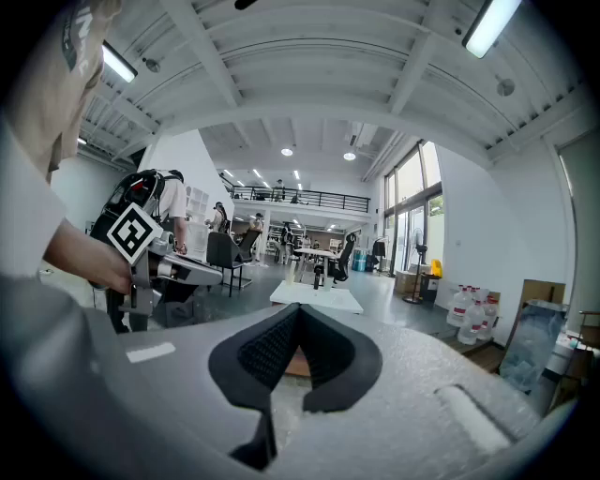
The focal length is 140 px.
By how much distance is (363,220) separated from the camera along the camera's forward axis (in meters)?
6.442

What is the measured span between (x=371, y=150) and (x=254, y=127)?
16.867 feet

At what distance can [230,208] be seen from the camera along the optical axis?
5328 millimetres

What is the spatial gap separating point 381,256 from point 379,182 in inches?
129.85

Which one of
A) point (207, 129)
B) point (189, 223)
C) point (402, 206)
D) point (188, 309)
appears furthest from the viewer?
point (207, 129)

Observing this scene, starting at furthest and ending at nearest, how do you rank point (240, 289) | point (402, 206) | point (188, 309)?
1. point (402, 206)
2. point (240, 289)
3. point (188, 309)

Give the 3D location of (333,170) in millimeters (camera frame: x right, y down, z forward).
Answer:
(1576, -3262, 6419)

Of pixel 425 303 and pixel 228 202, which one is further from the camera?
pixel 228 202

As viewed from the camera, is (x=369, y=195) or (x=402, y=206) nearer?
(x=402, y=206)

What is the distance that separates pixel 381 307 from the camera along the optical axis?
1978 millimetres

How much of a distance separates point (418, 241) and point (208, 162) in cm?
647.5

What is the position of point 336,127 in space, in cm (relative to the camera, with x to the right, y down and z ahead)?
(132.1, -409.1, 446.7)

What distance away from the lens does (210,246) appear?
5.130ft

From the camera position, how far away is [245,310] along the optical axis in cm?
146.9

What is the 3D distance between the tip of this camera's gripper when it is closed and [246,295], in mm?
2062

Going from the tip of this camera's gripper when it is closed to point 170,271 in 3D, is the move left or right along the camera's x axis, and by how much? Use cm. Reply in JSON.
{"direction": "left", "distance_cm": 19.8}

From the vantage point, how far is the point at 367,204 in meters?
6.601

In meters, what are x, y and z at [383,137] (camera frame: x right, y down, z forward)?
(3.152, -3.802, 4.288)

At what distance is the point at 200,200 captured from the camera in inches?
138.19

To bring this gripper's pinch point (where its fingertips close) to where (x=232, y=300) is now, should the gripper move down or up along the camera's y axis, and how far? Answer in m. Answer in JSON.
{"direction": "down", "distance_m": 0.752}

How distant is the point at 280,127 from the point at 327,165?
9.012 ft

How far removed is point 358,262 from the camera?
5.475 metres

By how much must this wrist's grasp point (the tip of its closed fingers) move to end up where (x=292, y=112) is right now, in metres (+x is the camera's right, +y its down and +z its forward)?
(-0.084, -1.537, 1.270)

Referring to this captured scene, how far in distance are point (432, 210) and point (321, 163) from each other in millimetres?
5164

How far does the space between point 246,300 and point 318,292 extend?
1141 millimetres

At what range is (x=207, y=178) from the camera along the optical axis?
3.663 metres
